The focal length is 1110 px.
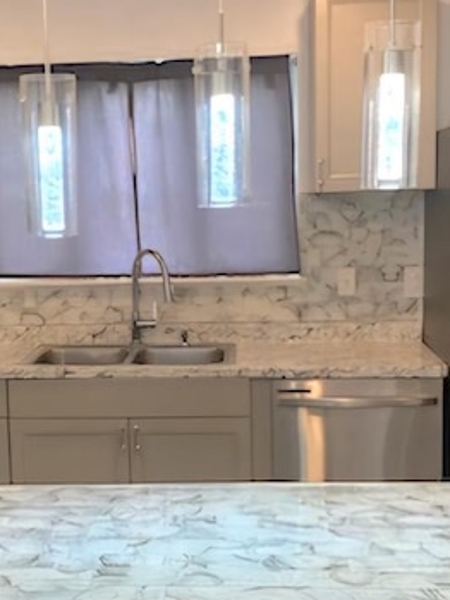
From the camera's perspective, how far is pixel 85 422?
3968 mm

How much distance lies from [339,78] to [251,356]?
3.54ft

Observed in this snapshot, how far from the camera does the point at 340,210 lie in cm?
452

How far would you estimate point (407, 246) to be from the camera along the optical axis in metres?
4.53

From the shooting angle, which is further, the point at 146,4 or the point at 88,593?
the point at 146,4

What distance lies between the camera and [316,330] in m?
4.55

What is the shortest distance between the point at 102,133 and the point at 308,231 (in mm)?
926

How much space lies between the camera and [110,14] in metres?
4.47

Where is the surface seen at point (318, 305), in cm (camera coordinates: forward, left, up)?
(456, -38, -2)

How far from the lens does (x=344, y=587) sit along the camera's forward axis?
160 cm

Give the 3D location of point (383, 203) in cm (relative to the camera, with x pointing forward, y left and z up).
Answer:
(453, -63, 38)

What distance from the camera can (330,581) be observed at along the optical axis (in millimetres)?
1623

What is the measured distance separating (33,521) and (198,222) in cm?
268

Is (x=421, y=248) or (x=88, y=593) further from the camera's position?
(x=421, y=248)

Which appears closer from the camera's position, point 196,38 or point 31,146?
point 31,146

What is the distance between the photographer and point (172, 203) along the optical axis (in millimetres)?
4553

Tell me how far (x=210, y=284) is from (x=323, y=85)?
0.91 meters

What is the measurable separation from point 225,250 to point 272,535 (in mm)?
2756

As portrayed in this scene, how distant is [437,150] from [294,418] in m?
1.16

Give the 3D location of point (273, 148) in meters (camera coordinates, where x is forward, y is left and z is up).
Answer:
(4.54, -0.19, 0.61)

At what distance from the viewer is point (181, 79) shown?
4511 mm
